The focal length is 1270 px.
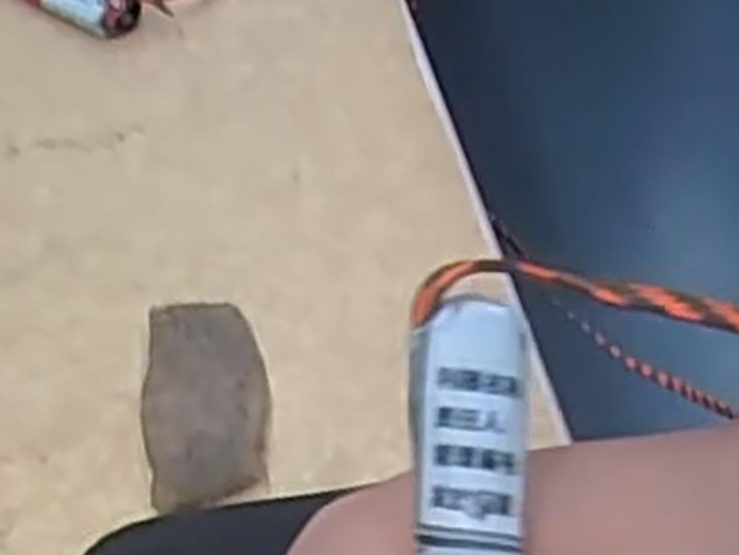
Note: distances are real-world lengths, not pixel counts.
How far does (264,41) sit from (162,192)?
0.06 metres

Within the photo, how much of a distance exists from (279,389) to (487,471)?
20.2 cm

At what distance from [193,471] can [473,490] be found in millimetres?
194

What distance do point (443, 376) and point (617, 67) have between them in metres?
1.54

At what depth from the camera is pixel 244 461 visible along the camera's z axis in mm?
320

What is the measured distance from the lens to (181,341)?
0.34 meters

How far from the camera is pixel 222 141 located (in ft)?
1.25

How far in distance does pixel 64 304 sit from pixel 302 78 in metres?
0.09

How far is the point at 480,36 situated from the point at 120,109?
117.9cm

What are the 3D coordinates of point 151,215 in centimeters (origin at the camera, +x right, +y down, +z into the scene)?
(-6.0, -1.8, 37.2)

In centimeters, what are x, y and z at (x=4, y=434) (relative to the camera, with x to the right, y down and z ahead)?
(-9.1, 4.0, 34.5)

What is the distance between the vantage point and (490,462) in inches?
5.29

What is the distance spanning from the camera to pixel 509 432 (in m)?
0.14

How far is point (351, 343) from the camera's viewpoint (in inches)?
13.12

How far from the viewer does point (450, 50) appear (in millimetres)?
1532

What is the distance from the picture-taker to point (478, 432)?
13.5cm

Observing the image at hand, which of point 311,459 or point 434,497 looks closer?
point 434,497

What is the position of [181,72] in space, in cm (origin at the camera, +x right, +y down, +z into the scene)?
(-5.6, -6.2, 39.8)

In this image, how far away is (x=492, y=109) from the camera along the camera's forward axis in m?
1.59
